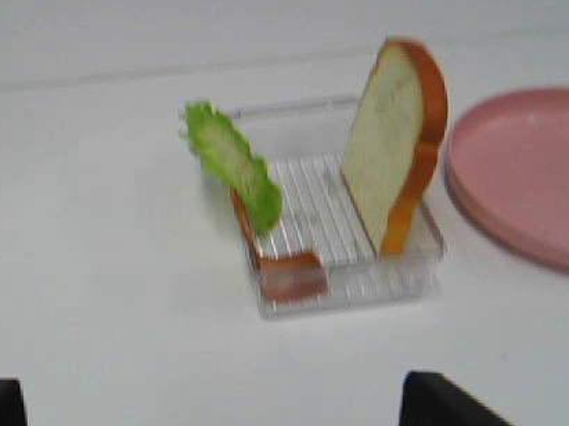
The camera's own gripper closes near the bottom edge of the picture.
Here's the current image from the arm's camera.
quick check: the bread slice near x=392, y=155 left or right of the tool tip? Right
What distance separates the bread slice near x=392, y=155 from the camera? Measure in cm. 48.6 cm
